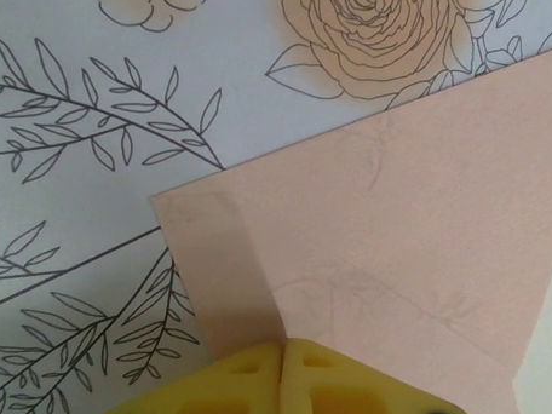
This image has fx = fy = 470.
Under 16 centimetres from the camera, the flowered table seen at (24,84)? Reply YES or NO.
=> YES
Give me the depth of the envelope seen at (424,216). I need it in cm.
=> Roughly 10.2 centimetres from the viewpoint.
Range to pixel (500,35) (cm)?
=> 10.3 centimetres, roughly.
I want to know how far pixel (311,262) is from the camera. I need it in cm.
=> 9.6 centimetres or so.
